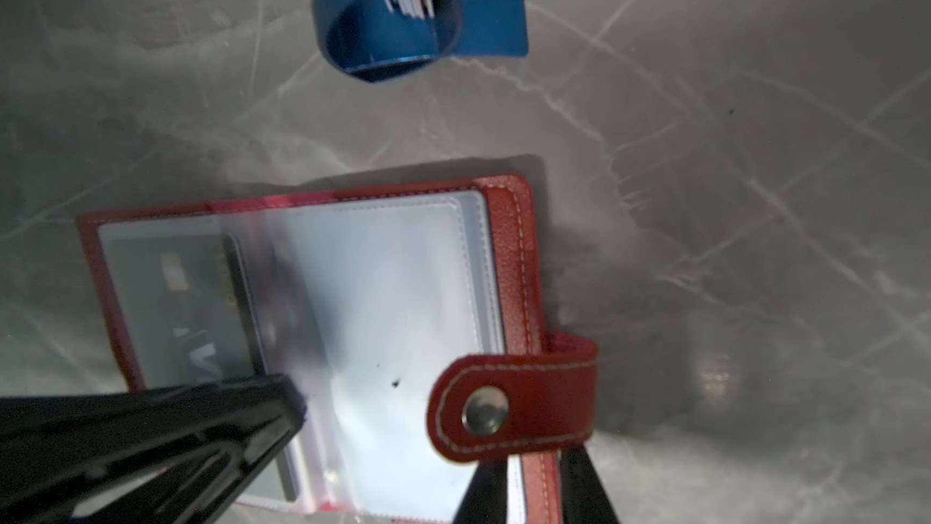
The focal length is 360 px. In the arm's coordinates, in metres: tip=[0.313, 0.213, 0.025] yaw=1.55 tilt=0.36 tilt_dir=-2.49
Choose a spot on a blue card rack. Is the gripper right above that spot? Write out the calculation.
Blue card rack: at (477, 2)
Where the gripper would land: (532, 420)
Gap right in the picture ≈ -0.011 m
Gap up in the picture ≈ 0.102 m
Picture right, in the arm's axes = (cos(yaw), sin(yaw)) = (cos(1.55), sin(1.55)) = (0.021, 1.000)
Picture up, in the arm's axes = (-sin(yaw), cos(yaw)) = (-1.000, 0.021)
Move = gap right × picture right + gap up × picture up = -0.011 × (0.021, 1.000) + 0.102 × (-1.000, 0.021) = (-0.102, -0.009) m
New position = tip + move = (0.313, 0.213) + (-0.102, -0.009) = (0.211, 0.204) m
Distance to move = √((-0.102)² + (-0.009)²) = 0.102 m
Lined up (within 0.02 m)? 0.102 ≥ 0.02, so no
